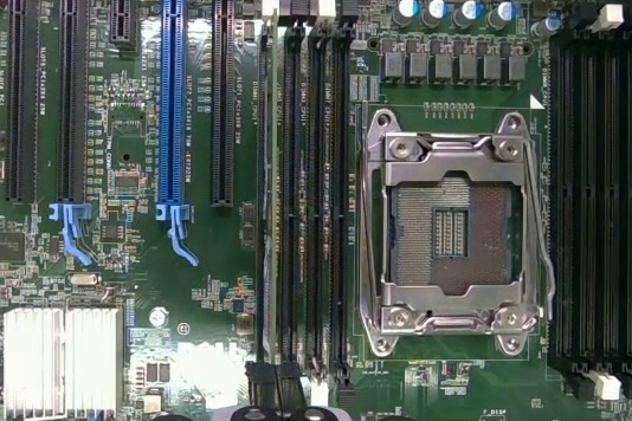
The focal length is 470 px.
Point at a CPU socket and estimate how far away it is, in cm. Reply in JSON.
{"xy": [455, 253], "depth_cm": 19.4}
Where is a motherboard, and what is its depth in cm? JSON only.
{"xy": [204, 147], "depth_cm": 19.4}
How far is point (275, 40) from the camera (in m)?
0.18
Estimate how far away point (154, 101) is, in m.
0.19
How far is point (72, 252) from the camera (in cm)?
17.7
